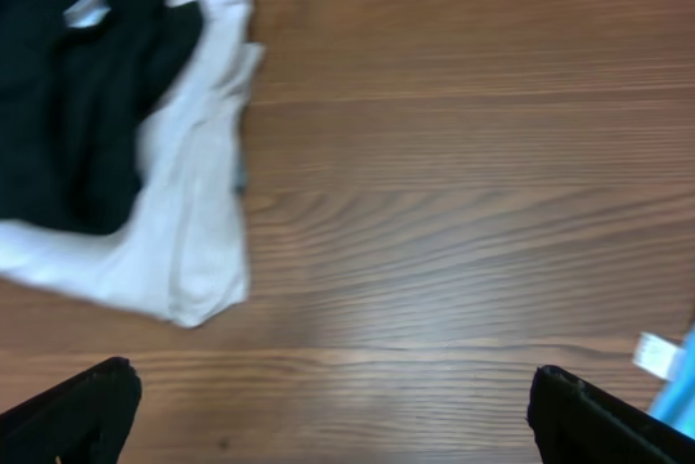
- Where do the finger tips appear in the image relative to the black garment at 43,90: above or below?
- below
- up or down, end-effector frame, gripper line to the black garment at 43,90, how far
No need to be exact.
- 4 centimetres up
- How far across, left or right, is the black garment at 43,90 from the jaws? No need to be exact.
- 15 centimetres left
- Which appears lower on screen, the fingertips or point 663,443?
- point 663,443
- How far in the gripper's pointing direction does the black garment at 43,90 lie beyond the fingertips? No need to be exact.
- 16 centimetres
